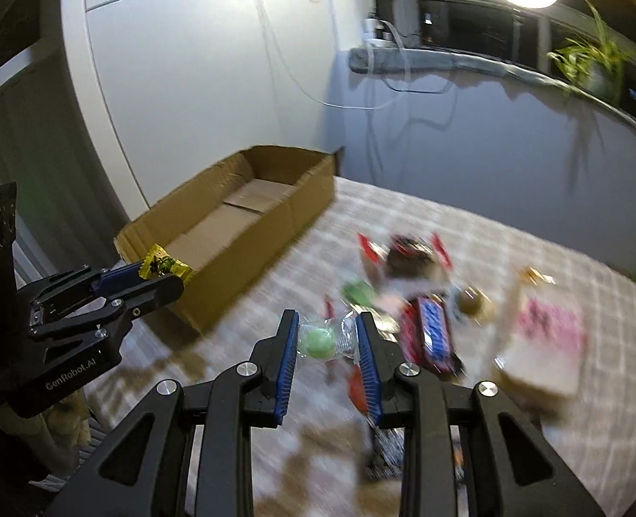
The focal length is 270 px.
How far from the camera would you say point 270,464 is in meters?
0.143

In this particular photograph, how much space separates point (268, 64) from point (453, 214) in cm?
47.5

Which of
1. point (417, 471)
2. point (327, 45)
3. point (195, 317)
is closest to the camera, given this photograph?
point (417, 471)

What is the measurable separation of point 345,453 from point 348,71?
2.704 feet

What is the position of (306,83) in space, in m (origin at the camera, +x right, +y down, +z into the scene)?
(-0.031, -0.440, 0.564)

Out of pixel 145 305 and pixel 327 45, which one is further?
pixel 327 45

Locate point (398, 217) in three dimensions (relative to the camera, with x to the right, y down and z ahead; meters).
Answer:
(0.099, -0.050, 0.315)

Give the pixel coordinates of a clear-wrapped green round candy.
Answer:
(317, 343)

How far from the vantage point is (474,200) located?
0.666 m

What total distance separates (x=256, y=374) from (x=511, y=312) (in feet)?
0.690

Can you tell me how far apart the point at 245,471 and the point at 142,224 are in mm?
337

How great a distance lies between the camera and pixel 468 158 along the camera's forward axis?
23.69 inches

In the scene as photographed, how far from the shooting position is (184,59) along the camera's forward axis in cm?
30.3

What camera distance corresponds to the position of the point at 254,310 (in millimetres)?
243

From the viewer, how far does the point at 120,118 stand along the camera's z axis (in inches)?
10.50

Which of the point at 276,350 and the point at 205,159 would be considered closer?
the point at 276,350

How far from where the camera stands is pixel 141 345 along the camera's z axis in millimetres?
221

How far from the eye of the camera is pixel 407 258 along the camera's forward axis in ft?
0.777
